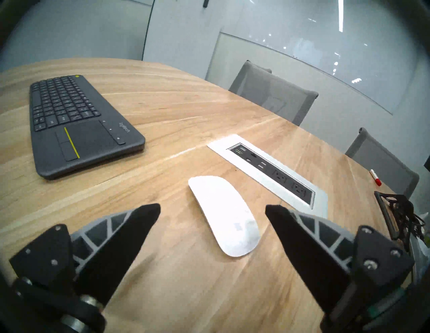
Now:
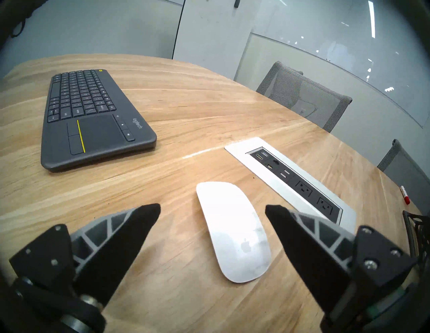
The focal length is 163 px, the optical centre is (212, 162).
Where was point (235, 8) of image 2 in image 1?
[204, 8]
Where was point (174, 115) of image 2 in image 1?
[156, 118]
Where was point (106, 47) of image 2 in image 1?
[75, 51]
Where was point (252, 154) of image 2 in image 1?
[232, 149]
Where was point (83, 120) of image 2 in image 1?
[71, 127]
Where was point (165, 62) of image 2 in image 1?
[138, 64]
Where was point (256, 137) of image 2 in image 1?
[234, 134]
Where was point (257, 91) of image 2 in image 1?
[230, 90]
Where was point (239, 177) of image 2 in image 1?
[224, 170]
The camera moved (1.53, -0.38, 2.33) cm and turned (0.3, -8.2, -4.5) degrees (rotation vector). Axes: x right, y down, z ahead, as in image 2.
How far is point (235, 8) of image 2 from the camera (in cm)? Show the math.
Same point in image 1: (204, 8)
Lens distortion: too large to triangulate
Depth ≈ 182.9 cm
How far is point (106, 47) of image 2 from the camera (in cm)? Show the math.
Same point in image 1: (75, 51)
Lens distortion: too large to triangulate
Depth ≈ 148.9 cm
